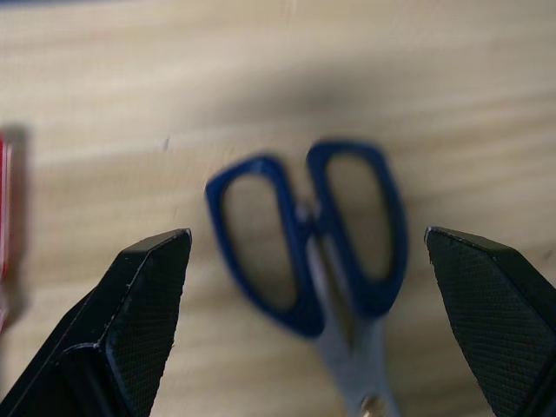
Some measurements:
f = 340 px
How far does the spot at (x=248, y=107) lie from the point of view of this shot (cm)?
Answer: It's 18.6 centimeters away.
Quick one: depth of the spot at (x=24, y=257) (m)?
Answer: 0.153 meters, roughly.
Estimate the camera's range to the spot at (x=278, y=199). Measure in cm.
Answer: That's 16.6 centimeters.
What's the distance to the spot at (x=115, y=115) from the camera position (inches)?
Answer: The spot at (x=115, y=115) sits about 7.1 inches away.
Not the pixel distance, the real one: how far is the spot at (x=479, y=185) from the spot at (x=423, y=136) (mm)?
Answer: Around 39 millimeters.
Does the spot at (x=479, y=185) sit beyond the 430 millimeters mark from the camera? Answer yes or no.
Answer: No
